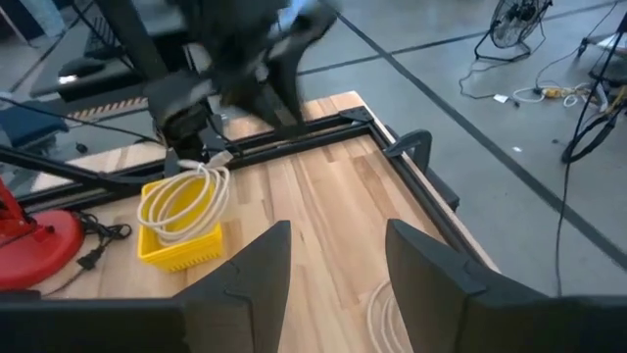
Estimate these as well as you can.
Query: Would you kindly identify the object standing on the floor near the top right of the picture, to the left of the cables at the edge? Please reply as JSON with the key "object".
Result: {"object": "fan"}
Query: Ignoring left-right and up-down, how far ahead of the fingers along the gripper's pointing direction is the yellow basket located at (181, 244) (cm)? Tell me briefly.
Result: About 28.5 centimeters, forward only.
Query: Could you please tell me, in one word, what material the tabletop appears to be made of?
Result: Wood
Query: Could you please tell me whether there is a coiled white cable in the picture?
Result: Yes, there is.
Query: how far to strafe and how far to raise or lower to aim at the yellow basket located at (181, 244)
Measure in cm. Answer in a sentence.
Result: Move 19.1 centimeters left and 18.5 centimeters down to align with the yellow basket located at (181, 244).
